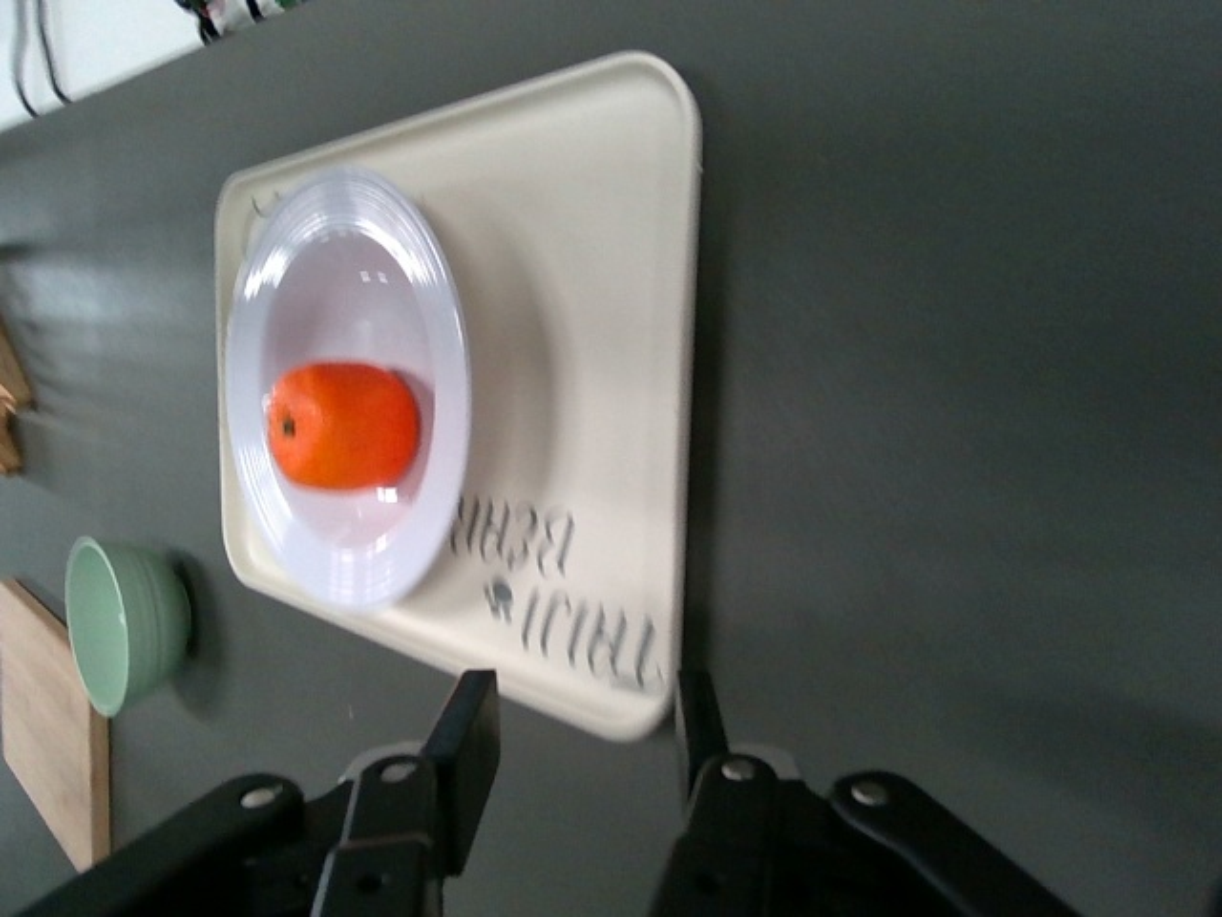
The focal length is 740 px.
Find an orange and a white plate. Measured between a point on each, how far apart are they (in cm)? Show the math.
Orange: at (344, 425), depth ≈ 34.4 cm
White plate: at (344, 190), depth ≈ 37.0 cm
Gap across the image ≈ 12.0 cm
Depth gap = 37.0 − 34.4 = 2.6 cm
Distance = √(gap across the image² + depth gap²) = √(12.0² + 2.6²) = 12.3 cm
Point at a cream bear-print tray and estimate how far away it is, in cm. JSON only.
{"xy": [592, 287], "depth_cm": 30.7}
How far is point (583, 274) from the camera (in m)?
0.310
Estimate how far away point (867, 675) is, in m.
0.247
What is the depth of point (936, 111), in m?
0.224
